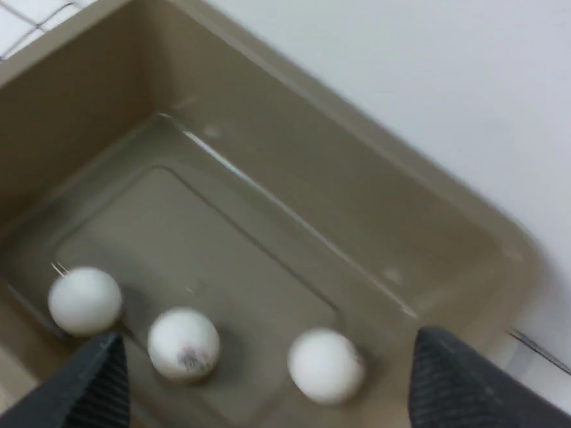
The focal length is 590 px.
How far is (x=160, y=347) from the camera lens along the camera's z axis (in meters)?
0.296

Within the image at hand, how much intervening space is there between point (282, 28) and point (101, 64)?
4.08 inches

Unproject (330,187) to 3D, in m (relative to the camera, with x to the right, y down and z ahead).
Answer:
(0.026, -0.016, 0.350)

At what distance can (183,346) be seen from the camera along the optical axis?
29.6cm

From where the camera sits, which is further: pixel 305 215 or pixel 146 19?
pixel 305 215

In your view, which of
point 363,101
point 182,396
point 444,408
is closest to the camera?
point 444,408

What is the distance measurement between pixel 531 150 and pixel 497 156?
0.019 metres

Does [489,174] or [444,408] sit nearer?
[444,408]

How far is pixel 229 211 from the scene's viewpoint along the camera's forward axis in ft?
1.154

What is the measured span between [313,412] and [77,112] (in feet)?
0.682

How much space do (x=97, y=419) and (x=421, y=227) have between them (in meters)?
0.253

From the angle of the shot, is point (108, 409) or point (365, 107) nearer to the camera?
point (108, 409)

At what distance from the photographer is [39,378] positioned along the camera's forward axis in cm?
22.8

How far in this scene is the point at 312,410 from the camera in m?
0.310

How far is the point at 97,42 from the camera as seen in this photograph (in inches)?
11.88

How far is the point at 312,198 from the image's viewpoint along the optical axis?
35.8 cm

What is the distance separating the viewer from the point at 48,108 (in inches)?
11.98

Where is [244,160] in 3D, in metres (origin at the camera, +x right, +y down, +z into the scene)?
(-0.026, -0.033, 0.366)

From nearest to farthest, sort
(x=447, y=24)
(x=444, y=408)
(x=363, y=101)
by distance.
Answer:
(x=444, y=408) < (x=447, y=24) < (x=363, y=101)

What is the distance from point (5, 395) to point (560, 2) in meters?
0.252

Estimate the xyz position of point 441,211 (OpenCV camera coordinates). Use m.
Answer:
(0.079, -0.001, 0.305)

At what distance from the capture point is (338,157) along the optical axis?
32.9 centimetres
